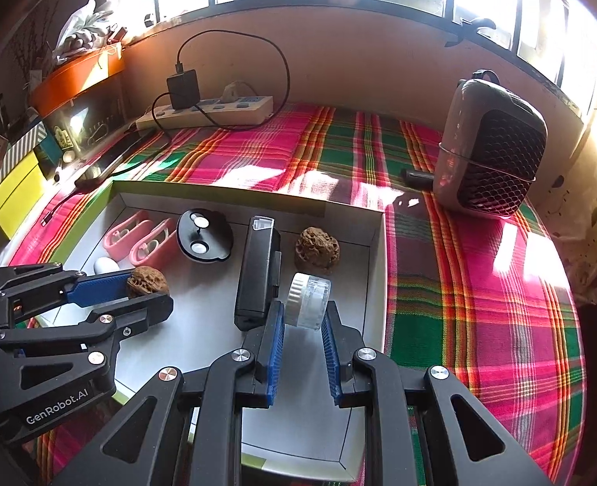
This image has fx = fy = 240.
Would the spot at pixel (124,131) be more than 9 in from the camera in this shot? yes
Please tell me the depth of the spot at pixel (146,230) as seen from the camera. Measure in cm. 16.5 cm
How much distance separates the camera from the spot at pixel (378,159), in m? 0.257 m
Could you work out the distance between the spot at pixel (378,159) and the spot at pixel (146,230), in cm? 25.0 cm
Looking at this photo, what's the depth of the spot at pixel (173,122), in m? 0.322 m
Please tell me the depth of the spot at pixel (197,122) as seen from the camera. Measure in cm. 31.8 cm
